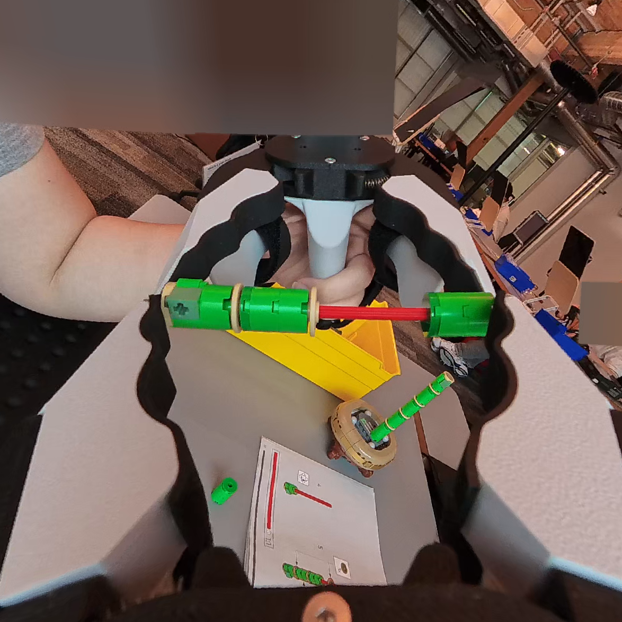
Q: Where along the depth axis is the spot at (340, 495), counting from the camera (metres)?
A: approx. 0.516 metres
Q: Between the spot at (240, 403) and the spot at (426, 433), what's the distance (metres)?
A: approx. 0.390 metres
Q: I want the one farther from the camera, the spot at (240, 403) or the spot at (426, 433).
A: the spot at (426, 433)
